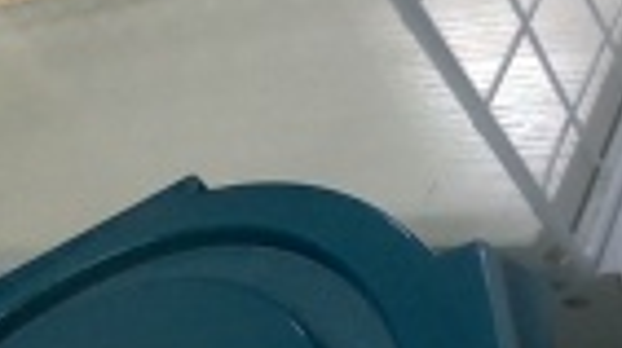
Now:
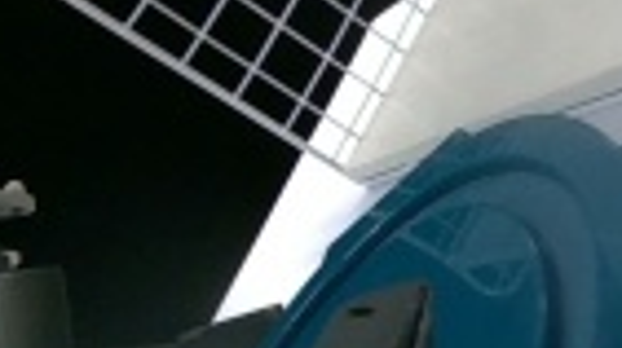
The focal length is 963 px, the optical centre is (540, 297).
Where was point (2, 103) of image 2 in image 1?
out of view
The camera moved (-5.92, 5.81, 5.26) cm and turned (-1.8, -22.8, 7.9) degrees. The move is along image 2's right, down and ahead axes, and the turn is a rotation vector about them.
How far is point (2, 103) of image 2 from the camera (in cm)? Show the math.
Match in image 1: out of view, so can't triangulate
Depth ~ 124.4 cm
